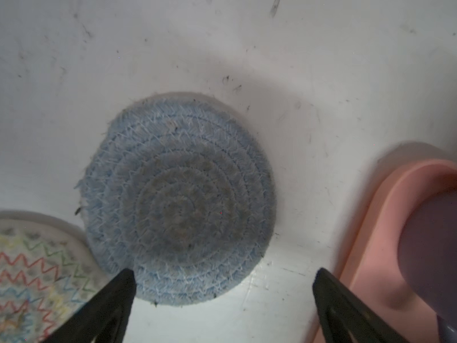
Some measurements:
Are my finger tips less than 100 mm off from the grey coaster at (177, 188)? Reply YES or NO. Answer: YES.
